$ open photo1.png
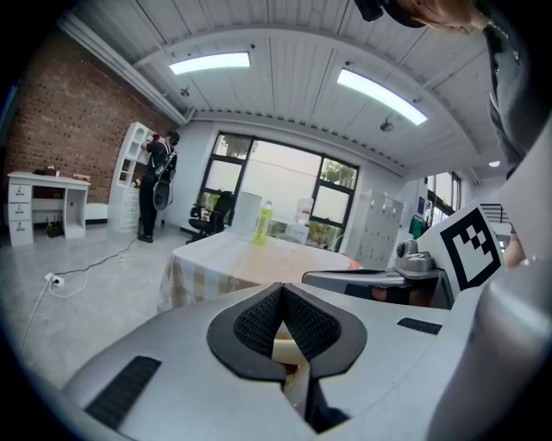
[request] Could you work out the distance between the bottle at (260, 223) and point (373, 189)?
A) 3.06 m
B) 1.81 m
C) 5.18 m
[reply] A
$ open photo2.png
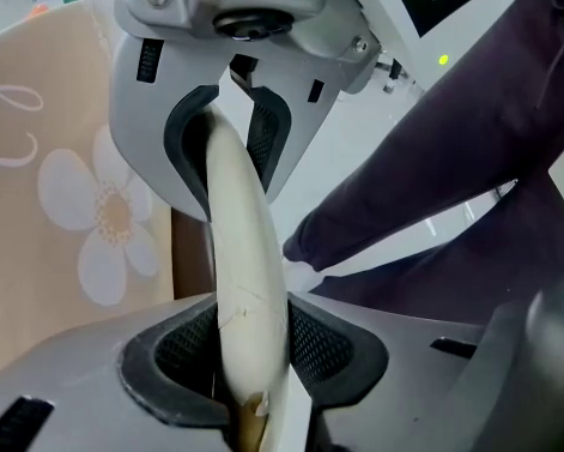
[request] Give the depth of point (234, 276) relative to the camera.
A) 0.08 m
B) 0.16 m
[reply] A
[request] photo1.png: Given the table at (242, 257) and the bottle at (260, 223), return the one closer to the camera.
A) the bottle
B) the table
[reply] B
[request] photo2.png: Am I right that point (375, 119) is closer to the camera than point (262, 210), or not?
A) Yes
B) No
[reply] B
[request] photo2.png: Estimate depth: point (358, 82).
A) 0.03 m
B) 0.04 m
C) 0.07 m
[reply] C
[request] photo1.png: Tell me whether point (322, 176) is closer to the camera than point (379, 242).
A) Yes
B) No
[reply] B
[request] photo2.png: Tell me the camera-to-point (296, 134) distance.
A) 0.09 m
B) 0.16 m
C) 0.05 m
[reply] A
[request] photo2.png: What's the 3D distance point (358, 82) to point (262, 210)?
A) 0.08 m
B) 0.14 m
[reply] A
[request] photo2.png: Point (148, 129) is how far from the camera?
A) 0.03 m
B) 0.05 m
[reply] B
